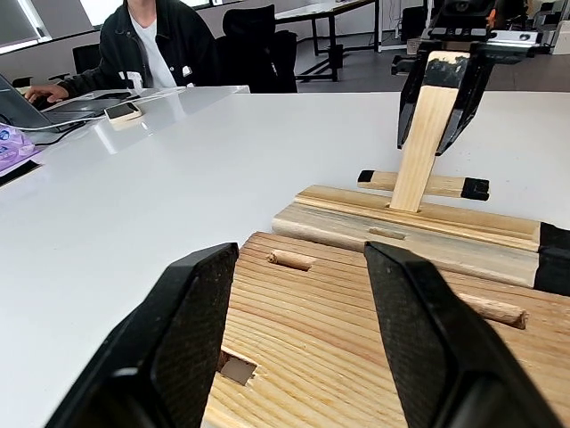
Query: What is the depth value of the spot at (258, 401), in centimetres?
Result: 14.5 cm
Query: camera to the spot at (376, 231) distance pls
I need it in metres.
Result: 0.239 m
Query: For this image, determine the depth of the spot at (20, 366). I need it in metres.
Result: 0.217 m
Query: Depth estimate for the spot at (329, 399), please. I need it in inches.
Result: 5.6 in
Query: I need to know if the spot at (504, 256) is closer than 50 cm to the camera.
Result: yes
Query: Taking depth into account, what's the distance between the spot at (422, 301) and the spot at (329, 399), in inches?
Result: 4.3 in
